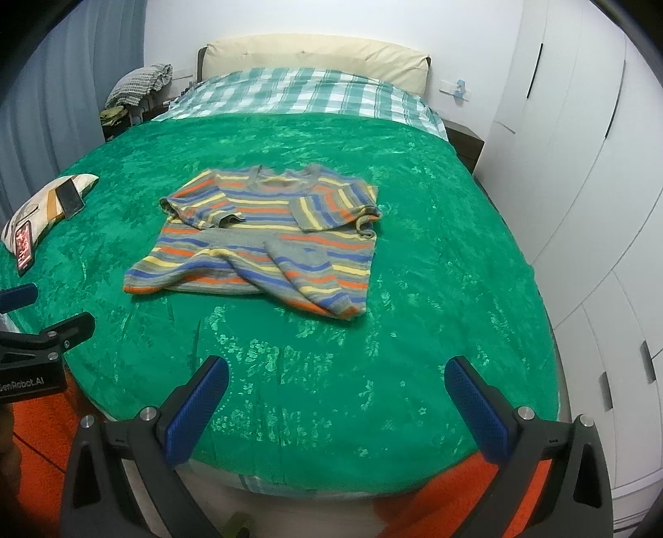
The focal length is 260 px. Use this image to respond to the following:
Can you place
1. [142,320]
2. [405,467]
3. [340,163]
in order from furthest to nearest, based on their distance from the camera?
[340,163]
[142,320]
[405,467]

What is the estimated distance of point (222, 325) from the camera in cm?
30.7

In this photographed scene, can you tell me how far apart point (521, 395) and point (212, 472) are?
435 mm

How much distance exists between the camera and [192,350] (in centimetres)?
27.8

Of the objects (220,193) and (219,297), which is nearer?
(219,297)

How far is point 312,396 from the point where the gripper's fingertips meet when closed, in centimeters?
16.8

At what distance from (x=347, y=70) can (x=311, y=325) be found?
1.684 meters

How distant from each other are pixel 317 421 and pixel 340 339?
0.109 m

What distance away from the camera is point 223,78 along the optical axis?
4.032 feet

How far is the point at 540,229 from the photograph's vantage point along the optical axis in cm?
103.7

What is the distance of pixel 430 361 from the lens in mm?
312

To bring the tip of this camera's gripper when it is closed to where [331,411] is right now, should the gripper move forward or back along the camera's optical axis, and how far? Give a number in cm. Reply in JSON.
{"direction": "forward", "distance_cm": 13.2}

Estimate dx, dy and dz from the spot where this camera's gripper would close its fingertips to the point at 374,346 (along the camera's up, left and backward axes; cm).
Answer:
(-4.2, -5.3, -19.0)

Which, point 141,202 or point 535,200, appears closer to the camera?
point 141,202

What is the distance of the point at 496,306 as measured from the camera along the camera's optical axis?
0.385 metres

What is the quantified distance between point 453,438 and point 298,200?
47.9 cm

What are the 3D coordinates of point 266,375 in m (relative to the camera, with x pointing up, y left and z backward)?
(-0.104, 0.076, -0.277)

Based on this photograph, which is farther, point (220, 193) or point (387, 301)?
point (220, 193)

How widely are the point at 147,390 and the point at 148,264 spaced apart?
0.633 feet

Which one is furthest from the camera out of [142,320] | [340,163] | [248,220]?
[340,163]

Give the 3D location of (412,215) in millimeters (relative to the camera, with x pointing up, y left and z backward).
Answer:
(150, -173, -515)

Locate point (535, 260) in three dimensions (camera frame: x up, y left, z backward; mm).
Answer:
(137, -1145, -1100)

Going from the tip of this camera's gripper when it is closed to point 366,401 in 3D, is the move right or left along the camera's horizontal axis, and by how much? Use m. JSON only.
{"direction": "right", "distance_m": 0.039}

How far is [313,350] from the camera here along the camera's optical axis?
305 millimetres

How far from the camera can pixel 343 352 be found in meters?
0.308

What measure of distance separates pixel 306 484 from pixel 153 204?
58.3 centimetres

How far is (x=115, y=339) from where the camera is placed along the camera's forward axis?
0.259m
